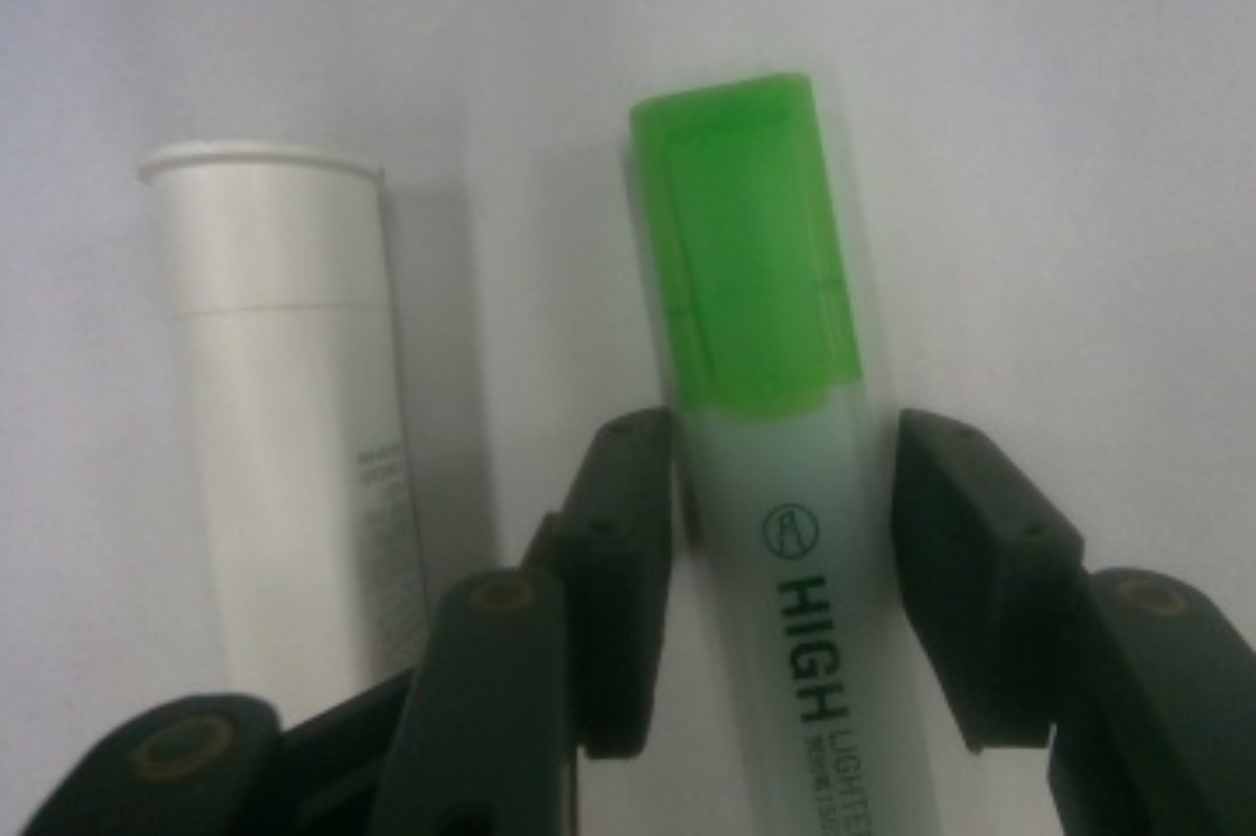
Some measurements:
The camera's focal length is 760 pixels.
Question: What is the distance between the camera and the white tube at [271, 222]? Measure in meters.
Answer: Estimated at 0.086 meters.

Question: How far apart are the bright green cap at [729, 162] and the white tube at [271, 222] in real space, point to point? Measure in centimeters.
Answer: Best guess: 5.4 centimeters.

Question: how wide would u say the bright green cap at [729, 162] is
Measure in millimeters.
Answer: Looks like 23 millimeters.

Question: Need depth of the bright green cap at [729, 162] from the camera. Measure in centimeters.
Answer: That's 9.6 centimeters.

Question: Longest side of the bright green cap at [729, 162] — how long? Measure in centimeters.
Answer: Roughly 4.1 centimeters.

